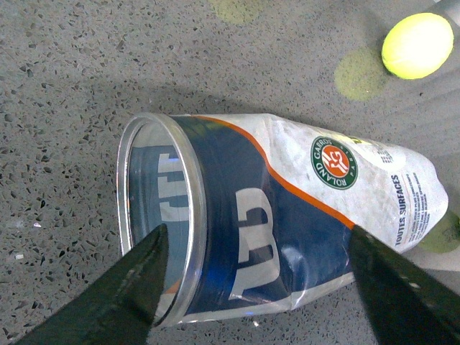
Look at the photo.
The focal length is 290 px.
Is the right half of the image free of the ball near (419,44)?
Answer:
No
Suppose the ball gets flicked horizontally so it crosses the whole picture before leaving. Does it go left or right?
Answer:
Left
